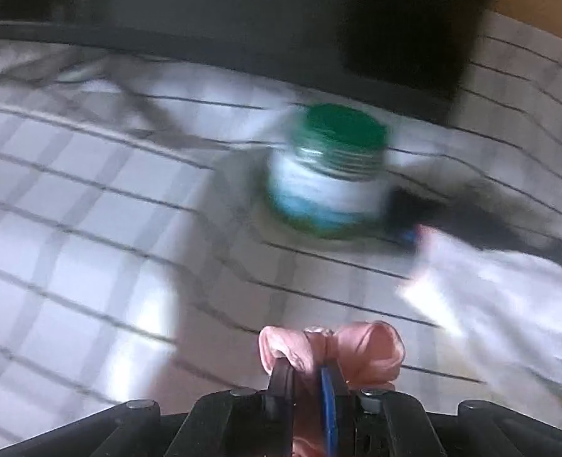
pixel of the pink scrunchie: <352, 349>
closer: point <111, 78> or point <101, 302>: Point <101, 302>.
